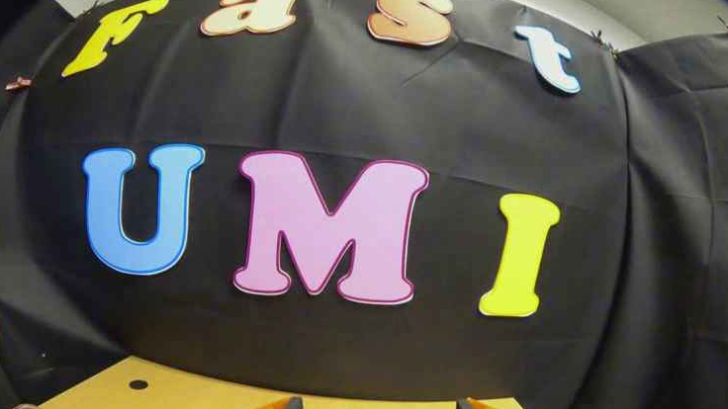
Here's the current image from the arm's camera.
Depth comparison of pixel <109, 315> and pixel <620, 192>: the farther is pixel <620, 192>.
